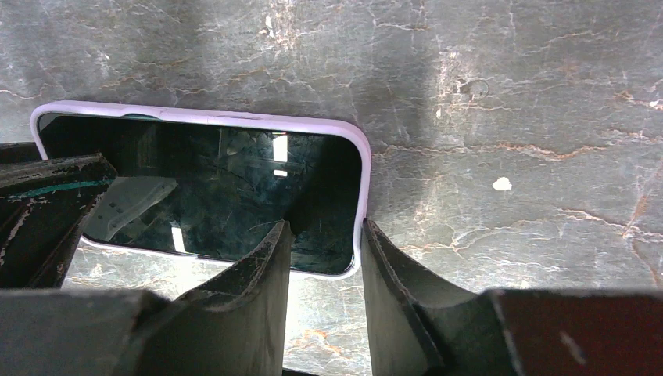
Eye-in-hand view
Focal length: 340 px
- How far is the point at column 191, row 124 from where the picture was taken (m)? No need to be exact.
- The point at column 191, row 124 has a depth from the camera of 0.14 m.
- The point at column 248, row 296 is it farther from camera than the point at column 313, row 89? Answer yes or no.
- no
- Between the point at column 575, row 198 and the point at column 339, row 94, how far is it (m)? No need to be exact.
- The distance from the point at column 339, row 94 to the point at column 575, row 198 is 0.10 m.
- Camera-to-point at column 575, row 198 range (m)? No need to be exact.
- From the lens, the point at column 575, row 198 is about 0.14 m away.
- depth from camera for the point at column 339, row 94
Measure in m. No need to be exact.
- Looking through the camera, the point at column 339, row 94 is about 0.13 m away.
